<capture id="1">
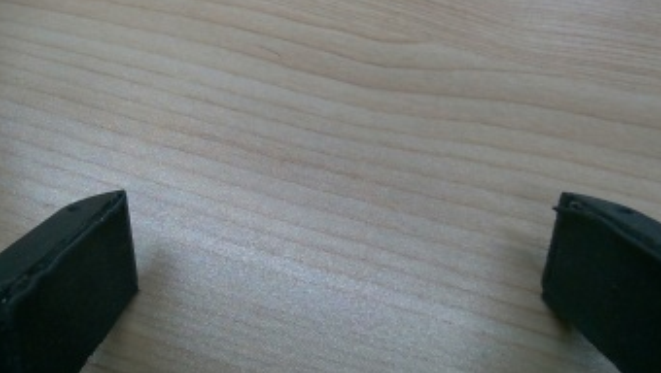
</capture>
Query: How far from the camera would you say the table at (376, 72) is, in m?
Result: around 0.12 metres
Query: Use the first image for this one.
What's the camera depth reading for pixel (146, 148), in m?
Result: around 0.11 metres
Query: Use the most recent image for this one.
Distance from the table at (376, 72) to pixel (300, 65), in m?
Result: around 0.02 metres
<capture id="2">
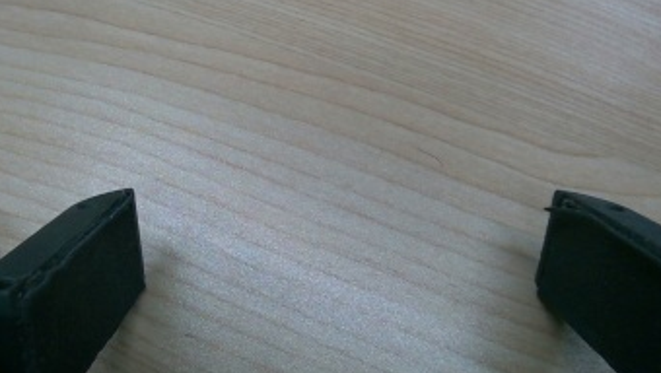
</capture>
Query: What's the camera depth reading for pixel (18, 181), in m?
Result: around 0.10 metres
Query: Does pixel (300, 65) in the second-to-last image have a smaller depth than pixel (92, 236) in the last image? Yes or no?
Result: no
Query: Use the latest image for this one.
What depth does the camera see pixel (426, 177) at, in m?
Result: around 0.11 metres
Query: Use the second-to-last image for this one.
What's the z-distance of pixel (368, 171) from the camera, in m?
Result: around 0.11 metres
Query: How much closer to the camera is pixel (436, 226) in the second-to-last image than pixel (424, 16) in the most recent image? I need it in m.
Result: 0.03 metres
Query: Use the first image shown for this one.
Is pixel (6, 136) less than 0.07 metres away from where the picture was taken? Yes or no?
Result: no
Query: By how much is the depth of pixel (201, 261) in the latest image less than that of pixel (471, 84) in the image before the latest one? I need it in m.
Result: 0.03 metres
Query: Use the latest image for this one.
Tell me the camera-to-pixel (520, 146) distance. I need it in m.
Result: around 0.12 metres
